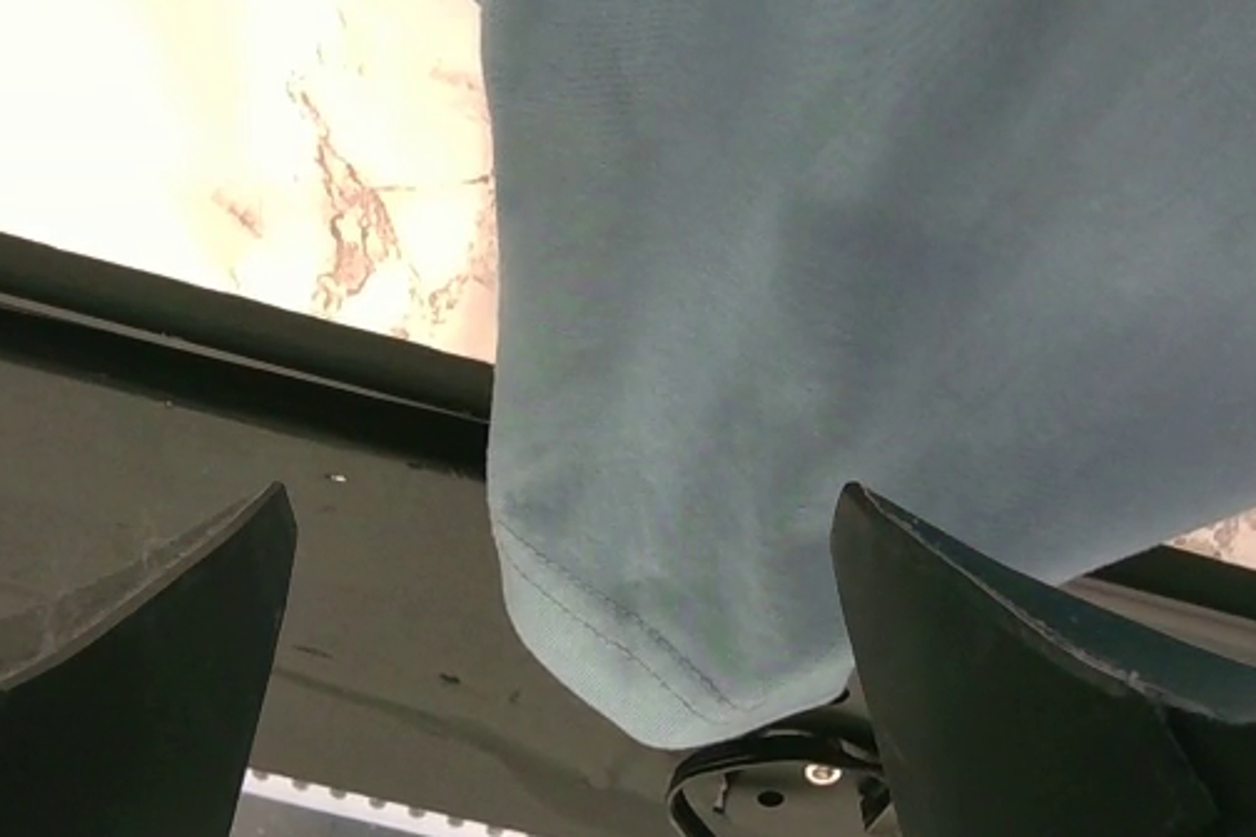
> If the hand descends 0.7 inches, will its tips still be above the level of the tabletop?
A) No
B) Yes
B
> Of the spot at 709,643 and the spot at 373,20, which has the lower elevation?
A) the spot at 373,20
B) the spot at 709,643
A
